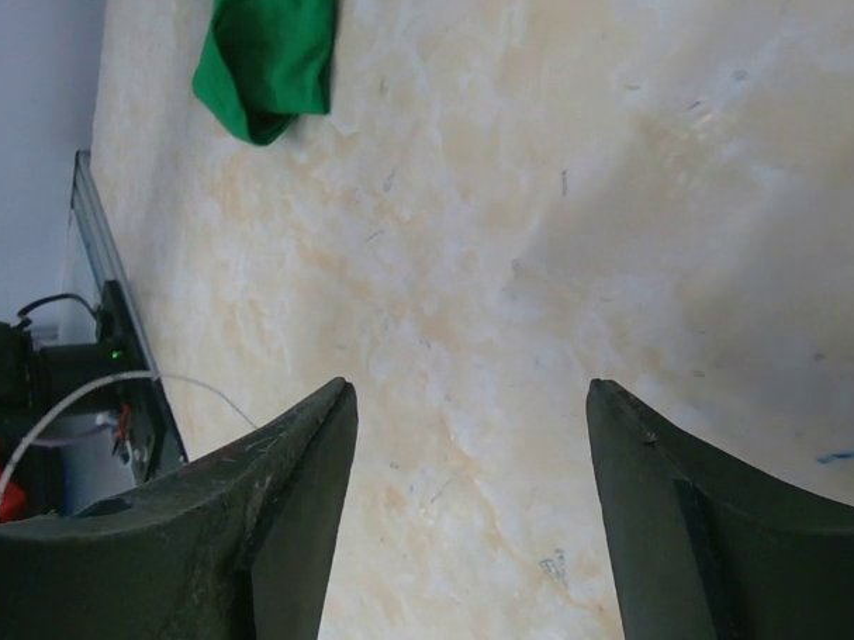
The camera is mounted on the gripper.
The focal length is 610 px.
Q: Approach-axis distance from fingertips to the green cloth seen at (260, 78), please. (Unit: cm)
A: 18.7cm
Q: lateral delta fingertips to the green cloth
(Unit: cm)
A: 10.4cm to the left
